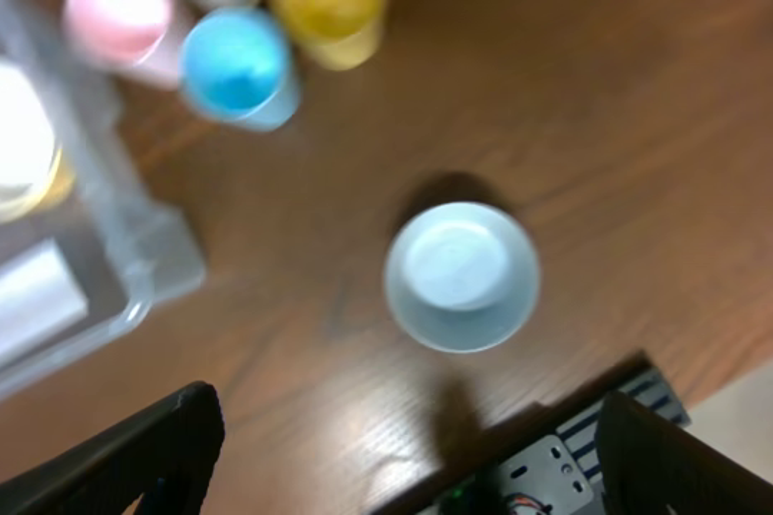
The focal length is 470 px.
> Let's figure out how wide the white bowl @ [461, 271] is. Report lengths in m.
Looks like 0.131 meters.
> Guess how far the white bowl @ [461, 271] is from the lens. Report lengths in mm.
Estimated at 414 millimeters.
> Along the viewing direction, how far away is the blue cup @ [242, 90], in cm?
Somewhere near 38.8 centimeters.
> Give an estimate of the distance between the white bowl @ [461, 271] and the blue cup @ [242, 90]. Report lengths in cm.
About 24.2 centimeters.
